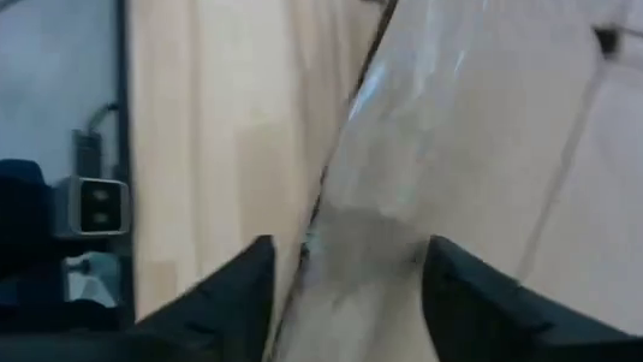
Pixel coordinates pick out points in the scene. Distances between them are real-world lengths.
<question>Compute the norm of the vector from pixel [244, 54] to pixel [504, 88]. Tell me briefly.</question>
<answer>Just about 19.2 cm.</answer>
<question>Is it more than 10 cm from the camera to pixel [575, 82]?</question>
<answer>Yes</answer>
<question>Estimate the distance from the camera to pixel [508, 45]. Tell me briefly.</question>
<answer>Maybe 18.4 cm.</answer>
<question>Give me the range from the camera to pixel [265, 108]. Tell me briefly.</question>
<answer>The depth is 28.6 cm.</answer>
